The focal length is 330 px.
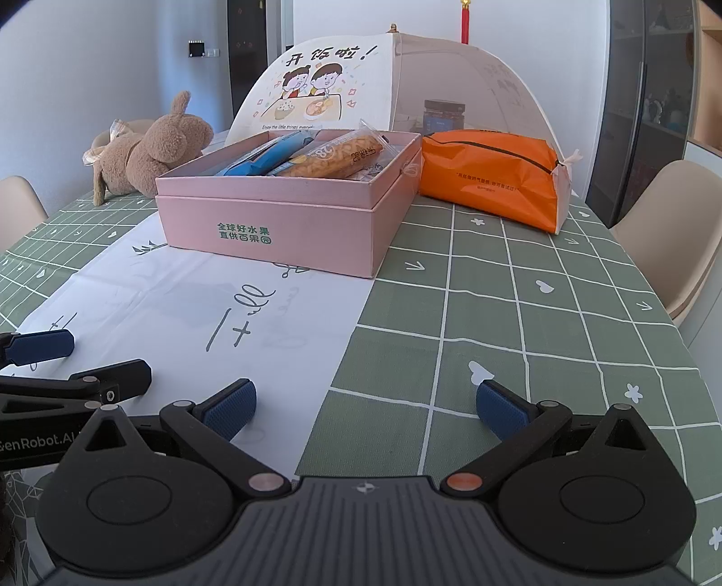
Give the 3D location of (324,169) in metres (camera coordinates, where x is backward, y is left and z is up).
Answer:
(-0.284, 0.037, 0.116)

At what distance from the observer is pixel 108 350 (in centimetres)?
17.1

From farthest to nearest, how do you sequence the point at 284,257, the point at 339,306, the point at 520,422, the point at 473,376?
the point at 284,257 → the point at 339,306 → the point at 473,376 → the point at 520,422

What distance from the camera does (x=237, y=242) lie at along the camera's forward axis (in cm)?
24.4

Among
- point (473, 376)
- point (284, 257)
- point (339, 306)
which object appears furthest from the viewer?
point (284, 257)

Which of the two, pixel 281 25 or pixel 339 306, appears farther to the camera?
pixel 281 25

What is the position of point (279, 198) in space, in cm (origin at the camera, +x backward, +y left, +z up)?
(-21.3, 5.8, 6.7)

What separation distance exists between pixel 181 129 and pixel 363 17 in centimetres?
179.3

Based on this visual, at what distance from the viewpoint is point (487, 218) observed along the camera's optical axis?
1.044 feet

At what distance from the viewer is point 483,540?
39 mm

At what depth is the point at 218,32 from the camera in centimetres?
235.5

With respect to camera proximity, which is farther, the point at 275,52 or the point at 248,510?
the point at 275,52

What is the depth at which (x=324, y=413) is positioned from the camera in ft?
0.482

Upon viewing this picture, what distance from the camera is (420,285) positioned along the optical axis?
0.227 meters

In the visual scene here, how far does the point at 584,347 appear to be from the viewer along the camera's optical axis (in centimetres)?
17.5

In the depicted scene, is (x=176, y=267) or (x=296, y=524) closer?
(x=296, y=524)

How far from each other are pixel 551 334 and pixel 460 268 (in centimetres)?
8.6

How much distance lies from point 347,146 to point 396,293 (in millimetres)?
165

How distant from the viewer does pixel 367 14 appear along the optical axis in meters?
1.427

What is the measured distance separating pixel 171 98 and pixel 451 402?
3.092 metres

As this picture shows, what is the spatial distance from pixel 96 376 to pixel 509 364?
0.685ft

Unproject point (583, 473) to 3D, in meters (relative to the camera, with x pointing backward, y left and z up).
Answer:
(-0.049, -0.043, -0.035)

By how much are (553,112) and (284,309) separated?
2084 millimetres
